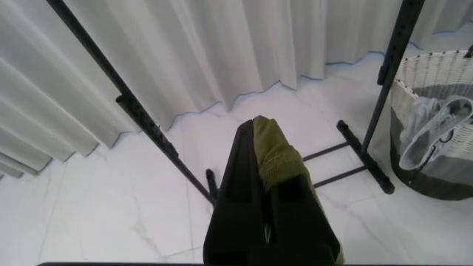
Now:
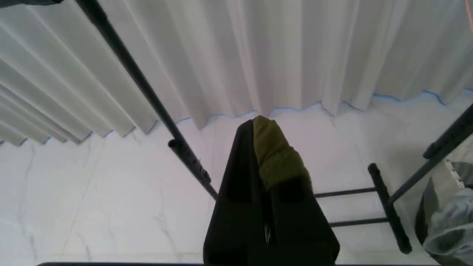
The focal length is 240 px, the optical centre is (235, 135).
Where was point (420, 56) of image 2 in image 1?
[355, 14]
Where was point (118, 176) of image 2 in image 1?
[86, 197]
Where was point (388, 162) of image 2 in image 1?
[353, 118]
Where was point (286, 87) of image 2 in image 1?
[243, 69]
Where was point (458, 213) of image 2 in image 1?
[420, 119]
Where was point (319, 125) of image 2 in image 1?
[283, 100]
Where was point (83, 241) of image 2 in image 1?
out of view
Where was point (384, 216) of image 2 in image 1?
[362, 164]
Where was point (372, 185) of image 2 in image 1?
[344, 140]
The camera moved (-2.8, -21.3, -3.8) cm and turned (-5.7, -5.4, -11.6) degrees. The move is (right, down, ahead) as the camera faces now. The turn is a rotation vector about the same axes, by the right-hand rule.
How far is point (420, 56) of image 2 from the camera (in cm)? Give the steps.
Same point in image 1: (355, 14)
Lens distortion: small
Corrected for the turn = (355, 14) rotated by (5.7, 5.4, 11.6) degrees = (420, 7)
Shift in y = 7 - 56 = -49 px
Pixels from centre = 7 - 135 = -128 px
Depth = (focal length × move down - pixels from centre × move ahead) / shift = (240 × (-21.3) - (-128) × (-3.8)) / (-49) = (-5112 - 486.4) / (-49) = -5598.4 / (-49) = 114.3 cm
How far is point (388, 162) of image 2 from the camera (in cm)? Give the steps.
Same point in image 1: (353, 118)
Lens distortion: small
Corrected for the turn = (353, 118) rotated by (5.7, 5.4, 11.6) degrees = (387, 120)
Shift in y = 120 - 162 = -42 px
Pixels from centre = 120 - 135 = -15 px
Depth = (focal length × move down - pixels from centre × move ahead) / shift = (240 × (-21.3) - (-15) × (-3.8)) / (-42) = (-5112 - 57) / (-42) = -5169 / (-42) = 123.1 cm
